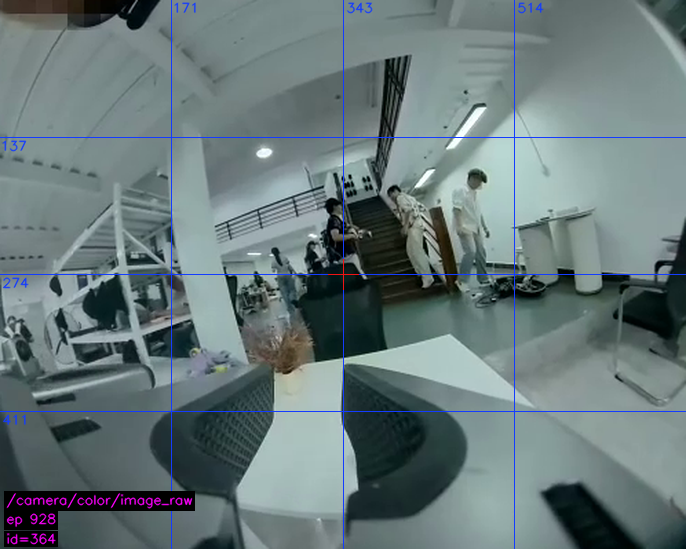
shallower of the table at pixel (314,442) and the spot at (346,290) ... The table at pixel (314,442).
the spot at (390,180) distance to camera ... 473cm.
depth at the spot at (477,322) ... 187cm.
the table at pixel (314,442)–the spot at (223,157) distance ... 708cm.
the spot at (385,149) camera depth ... 448cm.
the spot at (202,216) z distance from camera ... 134cm.
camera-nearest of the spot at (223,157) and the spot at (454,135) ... The spot at (454,135).
